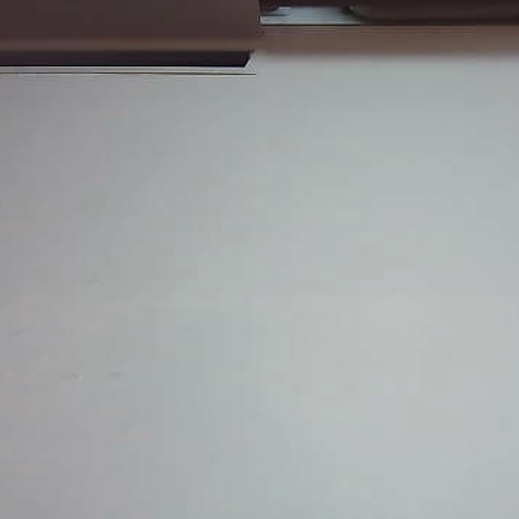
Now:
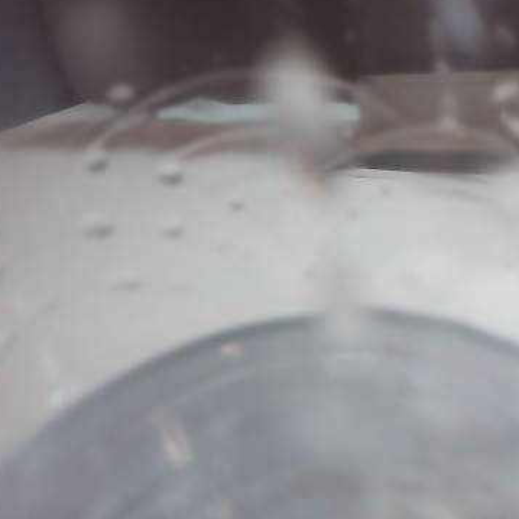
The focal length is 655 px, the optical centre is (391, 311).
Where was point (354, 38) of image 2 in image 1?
out of view
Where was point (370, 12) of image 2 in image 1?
out of view
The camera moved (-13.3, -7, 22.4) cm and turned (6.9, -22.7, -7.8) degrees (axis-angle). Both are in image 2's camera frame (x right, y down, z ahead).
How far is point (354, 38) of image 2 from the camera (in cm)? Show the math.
Same point in image 1: out of view, so can't triangulate
Depth ~ 60.5 cm
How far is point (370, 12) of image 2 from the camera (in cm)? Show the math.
Same point in image 1: out of view, so can't triangulate
Depth ~ 58.7 cm
